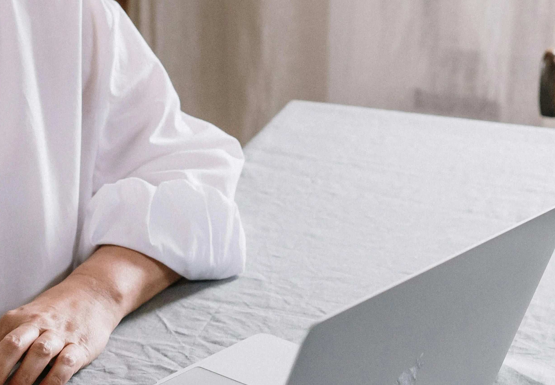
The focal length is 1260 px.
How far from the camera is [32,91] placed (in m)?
1.28

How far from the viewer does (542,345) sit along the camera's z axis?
1141 mm

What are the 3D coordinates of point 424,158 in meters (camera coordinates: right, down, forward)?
(0.18, -0.04, 1.58)

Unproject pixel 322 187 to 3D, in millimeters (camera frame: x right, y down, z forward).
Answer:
(53, -6, 1486)

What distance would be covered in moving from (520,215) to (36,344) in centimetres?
61

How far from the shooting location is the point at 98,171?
1.40m

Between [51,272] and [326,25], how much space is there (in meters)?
1.60

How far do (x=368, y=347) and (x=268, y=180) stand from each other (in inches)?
28.4

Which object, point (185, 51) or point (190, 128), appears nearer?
point (190, 128)

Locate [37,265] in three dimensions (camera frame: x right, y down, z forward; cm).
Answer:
(-24, 7, 127)

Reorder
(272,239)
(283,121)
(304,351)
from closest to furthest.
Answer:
(304,351)
(272,239)
(283,121)

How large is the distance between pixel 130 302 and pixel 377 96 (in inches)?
63.4

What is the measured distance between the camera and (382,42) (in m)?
2.69

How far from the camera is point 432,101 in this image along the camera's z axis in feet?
8.79

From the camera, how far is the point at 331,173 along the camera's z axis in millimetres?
1527

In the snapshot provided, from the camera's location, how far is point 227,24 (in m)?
2.90

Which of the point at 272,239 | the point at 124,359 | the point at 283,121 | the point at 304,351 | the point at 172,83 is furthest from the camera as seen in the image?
the point at 172,83

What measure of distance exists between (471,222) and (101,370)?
1.63 ft

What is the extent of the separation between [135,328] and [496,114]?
160cm

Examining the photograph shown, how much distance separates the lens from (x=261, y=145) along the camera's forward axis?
1.61 metres

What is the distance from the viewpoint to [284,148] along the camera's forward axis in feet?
5.25

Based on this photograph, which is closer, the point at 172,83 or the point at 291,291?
the point at 291,291
